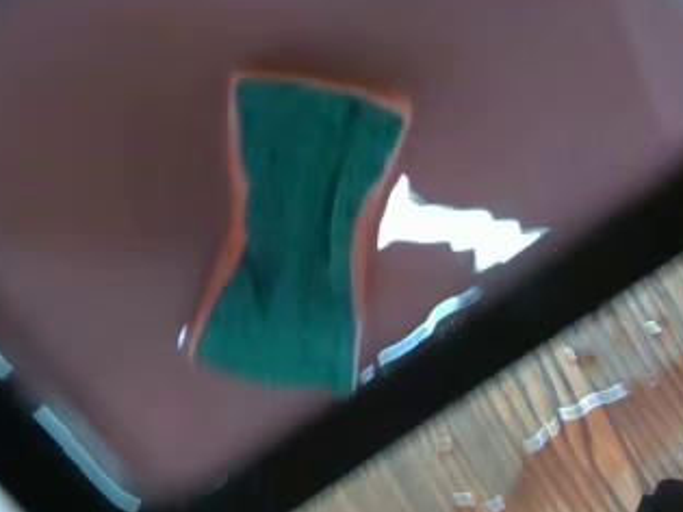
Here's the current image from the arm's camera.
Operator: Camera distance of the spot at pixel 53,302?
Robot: 22.4cm
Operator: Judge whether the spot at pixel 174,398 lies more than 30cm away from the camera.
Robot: No
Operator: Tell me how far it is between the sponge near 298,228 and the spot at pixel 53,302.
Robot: 8.4cm
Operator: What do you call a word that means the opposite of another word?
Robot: An antonym
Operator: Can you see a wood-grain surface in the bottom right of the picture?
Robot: Yes, you can.
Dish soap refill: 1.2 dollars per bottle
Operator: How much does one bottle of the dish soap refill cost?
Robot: One bottle costs 1.2 dollars.
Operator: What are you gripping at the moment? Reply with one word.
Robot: Nothing
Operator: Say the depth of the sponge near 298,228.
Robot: 22.4cm
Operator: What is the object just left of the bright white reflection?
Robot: It is a sponge with a scouring side.
